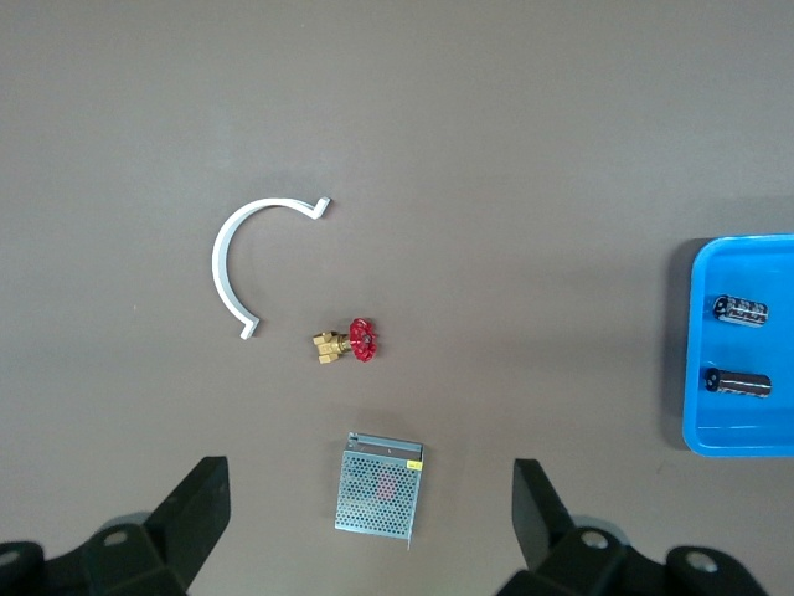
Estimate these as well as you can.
> how far away is the red valve at pixel <362, 329> from the camera in this shot
A. 0.261 m
B. 2.707 m
C. 0.569 m
D. 1.241 m
C. 0.569 m
> Sideways adjustment for the red valve at pixel <362, 329>?
A. 0.035 m to the left
B. 0.035 m to the right
A. 0.035 m to the left
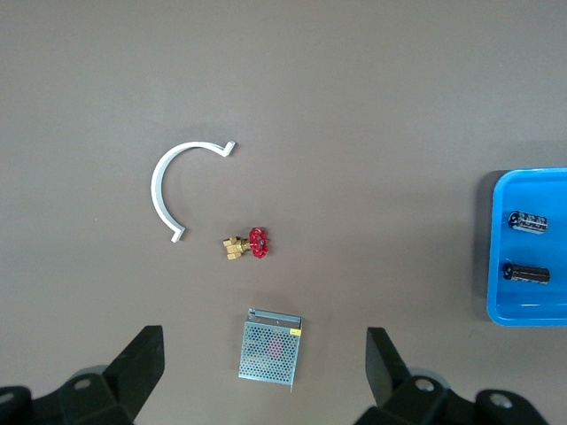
> how far away is the red valve at pixel <259, 239> from the camera in this shot
A. 0.162 m
B. 0.569 m
C. 0.374 m
D. 0.246 m
B. 0.569 m
> Sideways adjustment for the red valve at pixel <259, 239>?
A. 0.035 m to the right
B. 0.035 m to the left
B. 0.035 m to the left
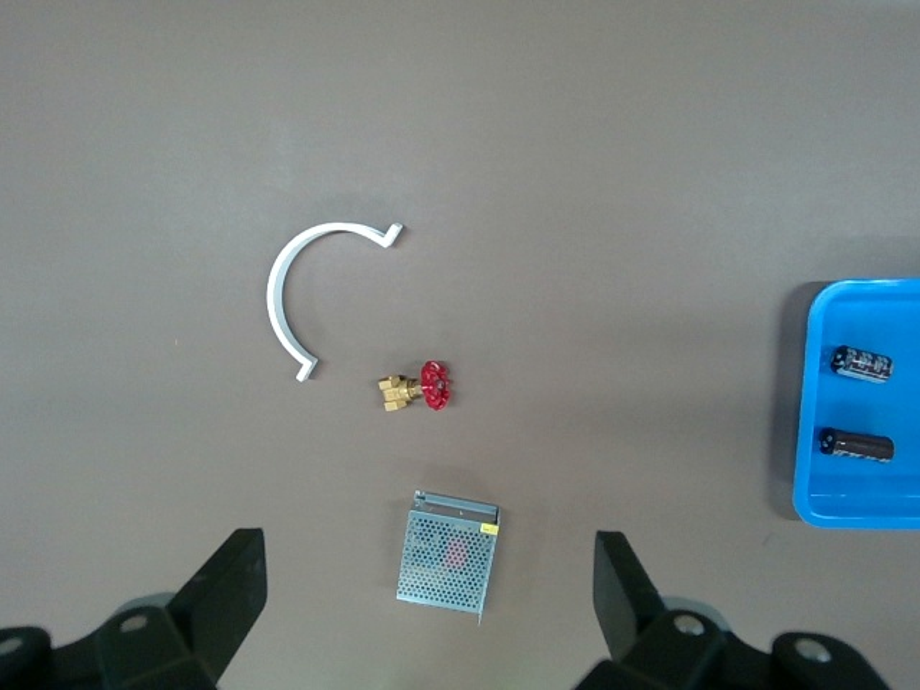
> how far away is the red valve from the camera in this shot
A. 0.583 m
B. 0.114 m
C. 0.339 m
D. 0.197 m
A. 0.583 m
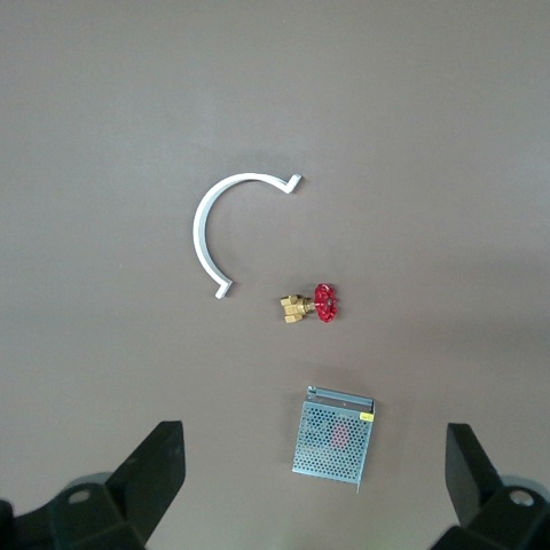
> how far away is the red valve from the camera in this shot
A. 0.585 m
B. 0.864 m
C. 1.277 m
D. 1.886 m
A. 0.585 m
